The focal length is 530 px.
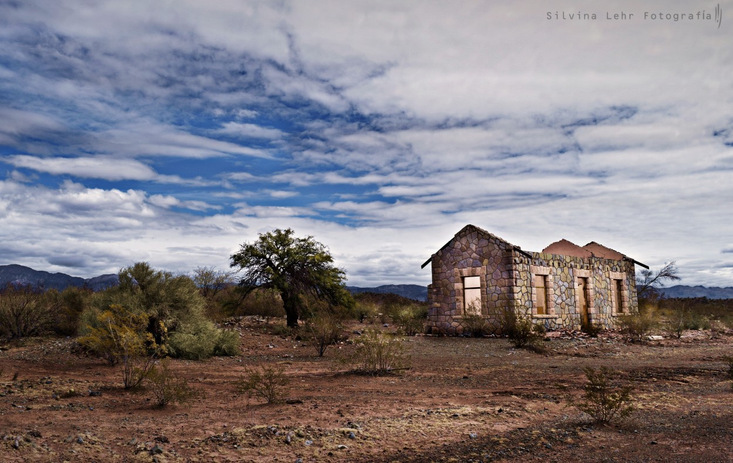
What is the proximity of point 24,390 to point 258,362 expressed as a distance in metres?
6.24

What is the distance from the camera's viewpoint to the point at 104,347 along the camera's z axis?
460 inches

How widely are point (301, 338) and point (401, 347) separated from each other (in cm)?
949

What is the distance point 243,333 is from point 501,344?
990 cm

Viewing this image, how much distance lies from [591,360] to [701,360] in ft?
10.3

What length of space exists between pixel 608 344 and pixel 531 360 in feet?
20.7

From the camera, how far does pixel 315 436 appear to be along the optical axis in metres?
6.30

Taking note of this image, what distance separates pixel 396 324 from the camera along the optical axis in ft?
95.1

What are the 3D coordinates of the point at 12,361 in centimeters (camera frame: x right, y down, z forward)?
(-852, 312, 1270)

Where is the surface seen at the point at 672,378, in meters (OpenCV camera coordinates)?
(6.50, 3.13, 11.21)

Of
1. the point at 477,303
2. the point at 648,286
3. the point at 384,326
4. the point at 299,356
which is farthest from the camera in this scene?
the point at 648,286

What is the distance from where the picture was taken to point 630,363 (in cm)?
1411

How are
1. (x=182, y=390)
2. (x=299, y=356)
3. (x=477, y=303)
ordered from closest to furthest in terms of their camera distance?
(x=182, y=390) < (x=299, y=356) < (x=477, y=303)

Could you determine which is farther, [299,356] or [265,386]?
[299,356]

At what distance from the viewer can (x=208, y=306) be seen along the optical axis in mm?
23938

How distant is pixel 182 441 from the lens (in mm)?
6039

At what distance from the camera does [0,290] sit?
1052 inches

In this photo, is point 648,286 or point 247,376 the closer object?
point 247,376

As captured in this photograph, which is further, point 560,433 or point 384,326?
point 384,326

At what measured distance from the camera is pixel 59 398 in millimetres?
8453

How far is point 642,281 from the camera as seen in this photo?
3850 centimetres

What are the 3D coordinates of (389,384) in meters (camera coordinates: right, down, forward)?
(0.44, 2.99, 10.30)

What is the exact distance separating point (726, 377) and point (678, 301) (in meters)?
39.5
